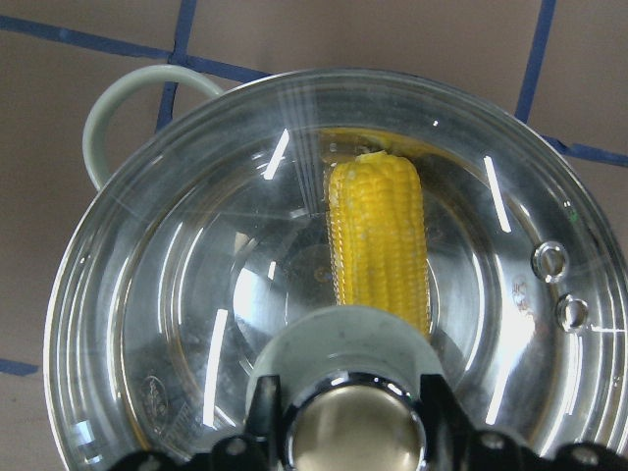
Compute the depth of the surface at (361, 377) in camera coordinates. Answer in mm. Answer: About 132 mm
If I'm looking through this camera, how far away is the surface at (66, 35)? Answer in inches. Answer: About 12.1 in
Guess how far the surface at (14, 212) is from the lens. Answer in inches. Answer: About 12.6 in
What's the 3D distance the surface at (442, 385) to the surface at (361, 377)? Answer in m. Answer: About 0.030 m
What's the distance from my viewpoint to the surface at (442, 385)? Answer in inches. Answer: About 5.7 in
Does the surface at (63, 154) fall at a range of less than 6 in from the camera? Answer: No
